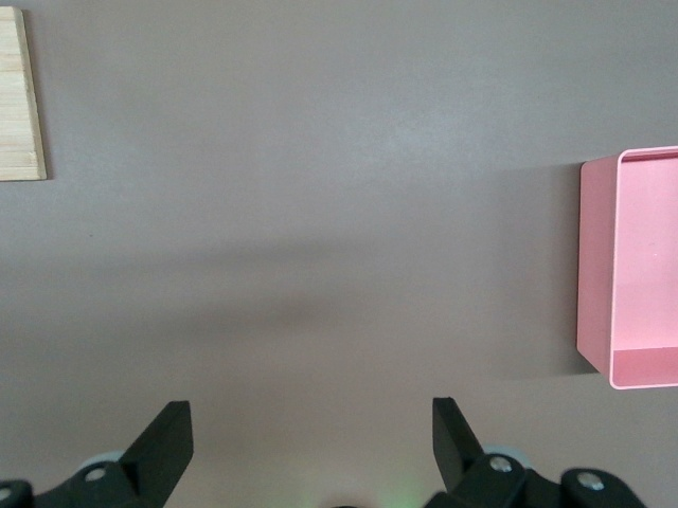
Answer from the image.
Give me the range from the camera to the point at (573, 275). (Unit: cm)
Roughly 63.1 cm.

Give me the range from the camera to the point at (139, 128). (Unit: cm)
Roughly 60.9 cm.

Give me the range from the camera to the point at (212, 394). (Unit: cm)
Roughly 68.2 cm.

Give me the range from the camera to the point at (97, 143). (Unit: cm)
Roughly 61.4 cm.

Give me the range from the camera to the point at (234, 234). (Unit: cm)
Roughly 63.4 cm.

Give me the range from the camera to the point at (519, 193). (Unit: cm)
Roughly 61.1 cm.

